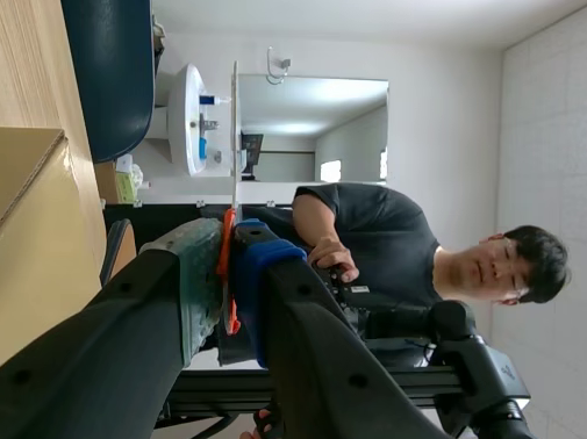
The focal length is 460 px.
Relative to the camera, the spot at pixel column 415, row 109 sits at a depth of 2.7 m.
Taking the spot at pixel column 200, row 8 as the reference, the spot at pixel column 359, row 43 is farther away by 0.4 m.
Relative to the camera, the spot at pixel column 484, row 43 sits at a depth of 2.6 m.
